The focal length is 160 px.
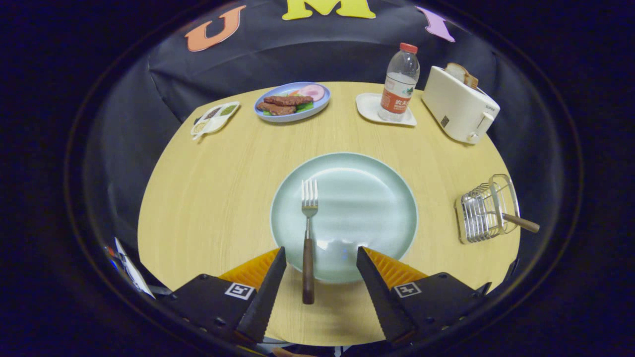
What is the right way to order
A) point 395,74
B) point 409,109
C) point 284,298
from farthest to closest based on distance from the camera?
point 409,109 → point 395,74 → point 284,298

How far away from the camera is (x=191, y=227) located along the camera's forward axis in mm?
224

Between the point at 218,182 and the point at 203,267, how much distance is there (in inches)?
7.90

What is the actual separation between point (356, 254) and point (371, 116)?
0.329 m

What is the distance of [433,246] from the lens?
0.184 meters

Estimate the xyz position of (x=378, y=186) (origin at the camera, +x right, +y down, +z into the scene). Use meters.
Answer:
(0.088, 0.009, 0.240)

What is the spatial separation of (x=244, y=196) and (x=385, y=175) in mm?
238

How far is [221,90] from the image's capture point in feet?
1.655

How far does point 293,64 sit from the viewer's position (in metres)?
0.449

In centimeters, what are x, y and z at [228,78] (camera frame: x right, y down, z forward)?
(-40.9, -51.9, 45.6)

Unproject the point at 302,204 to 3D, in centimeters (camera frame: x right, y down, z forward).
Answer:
(-2.9, 3.8, 23.3)

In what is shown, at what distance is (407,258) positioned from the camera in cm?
18.2

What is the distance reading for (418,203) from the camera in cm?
22.6

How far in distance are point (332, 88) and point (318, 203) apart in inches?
17.04

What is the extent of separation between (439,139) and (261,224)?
0.430 m

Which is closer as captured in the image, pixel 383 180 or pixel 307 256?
pixel 307 256

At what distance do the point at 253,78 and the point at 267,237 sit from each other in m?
0.687

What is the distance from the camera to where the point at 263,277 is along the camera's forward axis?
86 millimetres

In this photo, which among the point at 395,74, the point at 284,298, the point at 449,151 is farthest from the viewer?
the point at 449,151

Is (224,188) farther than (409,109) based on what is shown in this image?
No

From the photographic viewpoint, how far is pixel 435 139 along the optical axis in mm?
295

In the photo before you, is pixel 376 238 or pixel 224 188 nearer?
pixel 376 238

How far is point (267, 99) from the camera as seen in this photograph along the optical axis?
35.4cm
